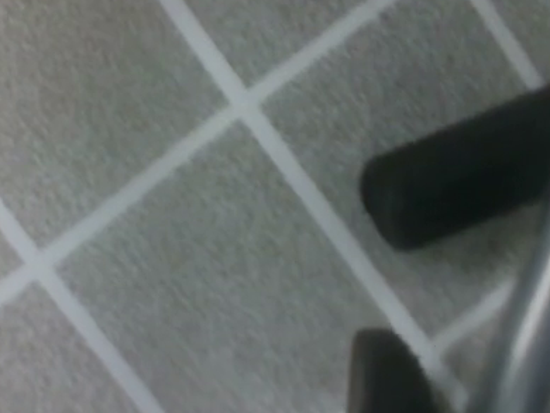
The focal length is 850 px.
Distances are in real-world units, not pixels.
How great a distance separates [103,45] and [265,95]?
0.090 ft

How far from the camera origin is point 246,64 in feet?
0.457

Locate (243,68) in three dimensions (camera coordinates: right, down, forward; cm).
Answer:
(-0.5, -2.3, 13.9)

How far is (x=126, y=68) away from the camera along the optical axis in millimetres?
136

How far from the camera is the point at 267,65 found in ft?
0.459

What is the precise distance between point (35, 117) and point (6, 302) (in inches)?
1.17

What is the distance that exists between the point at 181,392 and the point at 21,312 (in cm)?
2.9

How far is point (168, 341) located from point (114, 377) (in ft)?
0.034

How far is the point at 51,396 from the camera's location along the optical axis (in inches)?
5.25

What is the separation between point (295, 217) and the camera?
0.464ft

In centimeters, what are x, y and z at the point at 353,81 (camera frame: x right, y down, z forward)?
(1.3, -2.1, 14.3)

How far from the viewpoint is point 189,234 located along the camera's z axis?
0.451 ft

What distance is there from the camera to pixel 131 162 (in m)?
0.135

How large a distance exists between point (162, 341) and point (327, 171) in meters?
0.039

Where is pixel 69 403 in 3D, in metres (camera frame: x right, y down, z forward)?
(-0.033, 0.032, 0.134)

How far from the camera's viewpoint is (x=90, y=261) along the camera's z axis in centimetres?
13.4

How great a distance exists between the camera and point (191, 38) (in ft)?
0.450
